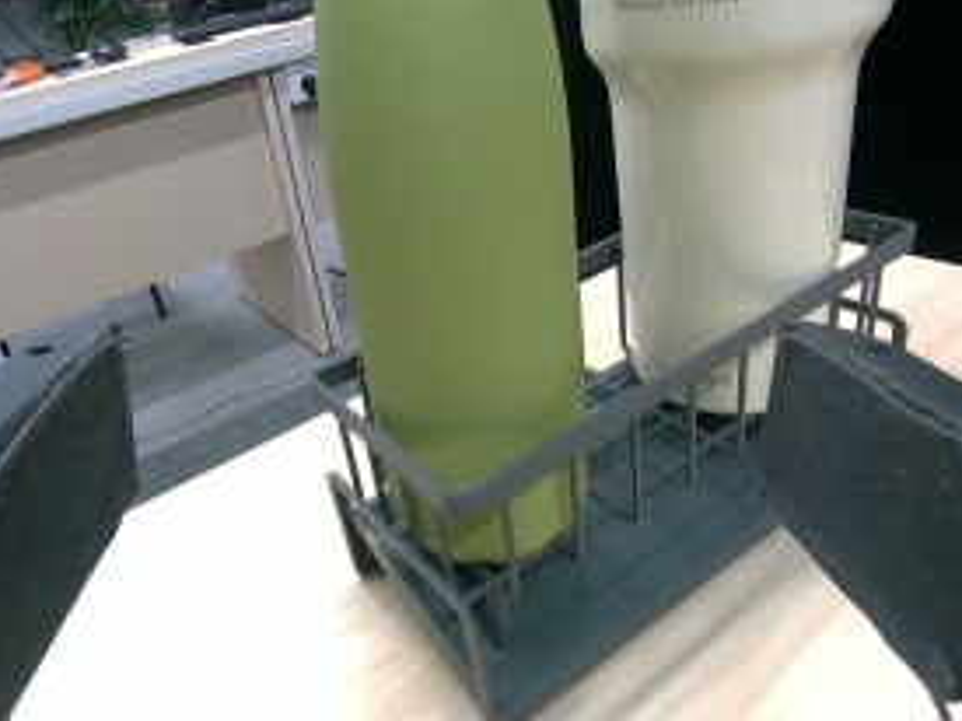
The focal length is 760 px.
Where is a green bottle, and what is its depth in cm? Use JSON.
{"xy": [435, 50], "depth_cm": 18.0}
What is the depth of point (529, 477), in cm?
21.6
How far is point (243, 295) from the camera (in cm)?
221.5
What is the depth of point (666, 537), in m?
0.292
